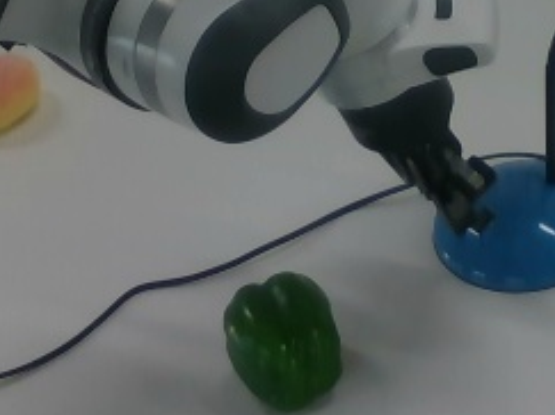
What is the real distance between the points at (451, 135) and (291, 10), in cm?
20.0
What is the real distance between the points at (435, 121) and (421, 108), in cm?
1.8
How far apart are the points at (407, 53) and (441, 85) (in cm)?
6.7
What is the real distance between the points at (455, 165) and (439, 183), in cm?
4.4
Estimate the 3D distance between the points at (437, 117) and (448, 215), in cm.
11.9
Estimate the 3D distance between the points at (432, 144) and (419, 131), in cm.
1.8
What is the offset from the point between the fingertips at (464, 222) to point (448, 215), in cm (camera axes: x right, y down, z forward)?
-1.2, -0.8, -2.5
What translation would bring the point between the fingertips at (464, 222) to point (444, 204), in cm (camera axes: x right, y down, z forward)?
-1.6, -1.9, -4.5
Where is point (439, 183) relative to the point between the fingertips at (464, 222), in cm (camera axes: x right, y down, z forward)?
-2.0, -3.5, -5.7
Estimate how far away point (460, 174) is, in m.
0.920
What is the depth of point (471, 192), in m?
0.914
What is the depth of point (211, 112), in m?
0.753
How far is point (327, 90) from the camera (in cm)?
86.4
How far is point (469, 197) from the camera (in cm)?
91.3
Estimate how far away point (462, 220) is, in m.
0.992
